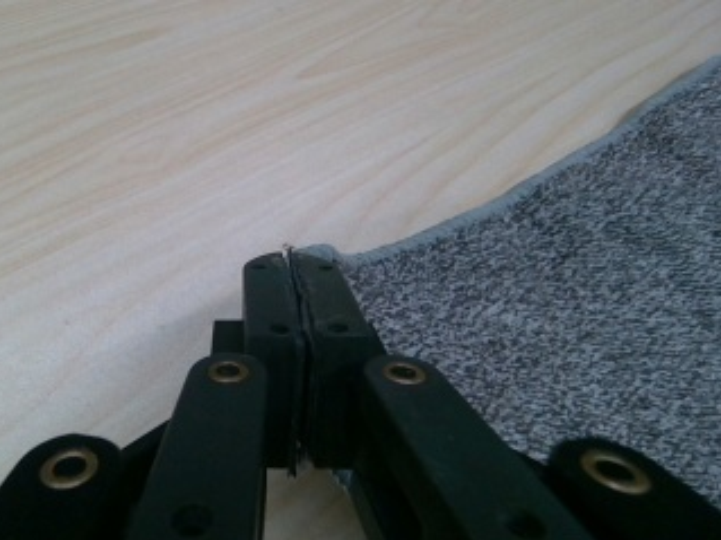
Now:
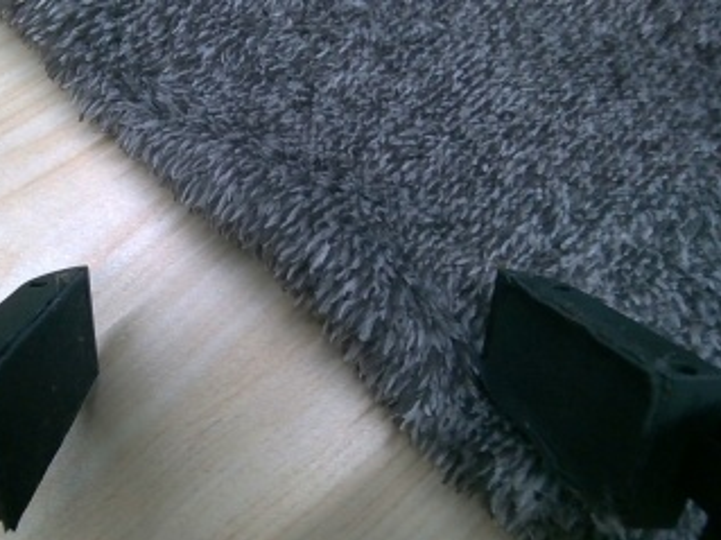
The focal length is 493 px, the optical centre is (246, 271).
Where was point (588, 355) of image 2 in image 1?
on the gripper
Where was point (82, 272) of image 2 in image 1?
on the gripper
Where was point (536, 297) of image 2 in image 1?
on the gripper
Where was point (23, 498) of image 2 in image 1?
on the gripper
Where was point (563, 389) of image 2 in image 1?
on the gripper
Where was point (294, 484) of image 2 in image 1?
out of view
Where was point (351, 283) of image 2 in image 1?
moved
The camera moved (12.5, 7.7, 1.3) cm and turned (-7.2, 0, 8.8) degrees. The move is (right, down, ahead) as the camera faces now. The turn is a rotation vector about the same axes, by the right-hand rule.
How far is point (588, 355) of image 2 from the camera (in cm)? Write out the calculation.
Match in image 1: it moves with the camera, so can't triangulate
Depth by eye ~ 6.6 cm
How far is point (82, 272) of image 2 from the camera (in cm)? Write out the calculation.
Match in image 1: it moves with the camera, so can't triangulate
Depth by eye ~ 8.8 cm
